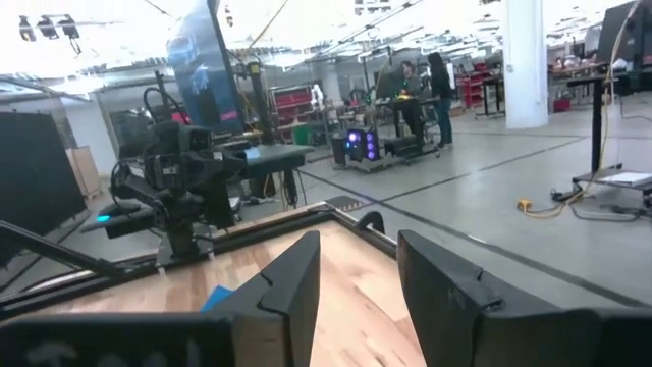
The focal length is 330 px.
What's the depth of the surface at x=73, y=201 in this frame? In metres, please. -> About 4.38 m
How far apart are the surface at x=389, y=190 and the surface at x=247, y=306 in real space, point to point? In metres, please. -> About 4.10 m
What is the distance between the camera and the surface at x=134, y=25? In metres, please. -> About 5.02 m
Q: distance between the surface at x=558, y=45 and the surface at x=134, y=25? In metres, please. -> About 6.87 m
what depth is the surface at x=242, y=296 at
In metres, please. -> About 0.06 m
